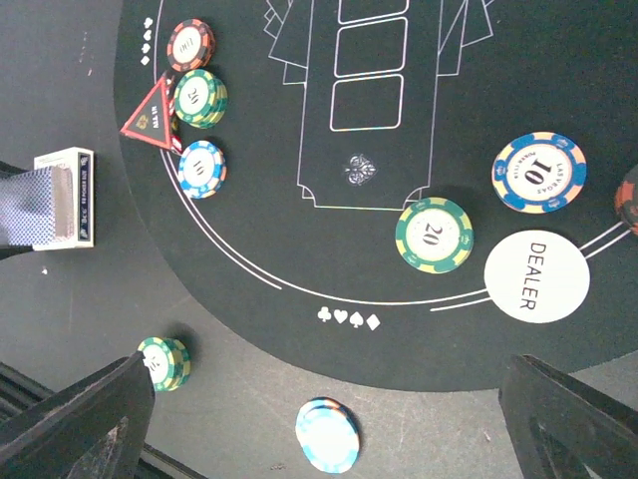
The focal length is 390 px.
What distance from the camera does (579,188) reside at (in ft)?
0.60

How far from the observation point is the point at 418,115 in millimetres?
230

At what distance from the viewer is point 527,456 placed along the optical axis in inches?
3.25

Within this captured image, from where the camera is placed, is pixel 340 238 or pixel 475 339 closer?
pixel 475 339

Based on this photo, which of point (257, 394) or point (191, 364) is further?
point (191, 364)

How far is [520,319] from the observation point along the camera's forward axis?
203mm

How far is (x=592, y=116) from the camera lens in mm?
192

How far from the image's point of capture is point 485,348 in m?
0.21

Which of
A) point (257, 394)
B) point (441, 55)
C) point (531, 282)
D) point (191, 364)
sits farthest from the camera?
point (191, 364)

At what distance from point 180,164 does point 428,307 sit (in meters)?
0.21

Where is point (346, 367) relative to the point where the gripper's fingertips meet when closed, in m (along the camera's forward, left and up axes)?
(0.149, -0.017, -0.046)

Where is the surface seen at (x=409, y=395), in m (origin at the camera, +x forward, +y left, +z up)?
(0.228, -0.055, -0.091)

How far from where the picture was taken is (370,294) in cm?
23.9

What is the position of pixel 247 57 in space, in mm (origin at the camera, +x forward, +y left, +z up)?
(285, 49, 135)

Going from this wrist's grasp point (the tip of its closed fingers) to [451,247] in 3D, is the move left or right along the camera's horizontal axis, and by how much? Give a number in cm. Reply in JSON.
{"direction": "right", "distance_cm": 6.8}

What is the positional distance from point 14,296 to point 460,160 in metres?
0.46

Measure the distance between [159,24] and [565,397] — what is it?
378 millimetres

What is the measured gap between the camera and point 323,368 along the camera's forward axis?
0.25 meters

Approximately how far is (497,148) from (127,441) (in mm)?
211

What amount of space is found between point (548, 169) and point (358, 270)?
0.379ft

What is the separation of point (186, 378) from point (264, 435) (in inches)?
2.99

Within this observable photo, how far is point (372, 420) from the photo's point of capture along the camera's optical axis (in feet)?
0.78

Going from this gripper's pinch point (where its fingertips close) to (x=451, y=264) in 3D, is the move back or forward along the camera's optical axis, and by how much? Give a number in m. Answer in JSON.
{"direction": "forward", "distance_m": 0.109}

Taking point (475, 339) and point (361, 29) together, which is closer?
point (475, 339)

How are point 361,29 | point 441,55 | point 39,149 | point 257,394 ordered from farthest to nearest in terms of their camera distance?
point 39,149, point 257,394, point 361,29, point 441,55

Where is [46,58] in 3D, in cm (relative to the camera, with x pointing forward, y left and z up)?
(40.1, 28.0, 19.0)

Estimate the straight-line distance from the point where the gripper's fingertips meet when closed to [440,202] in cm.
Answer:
13.9
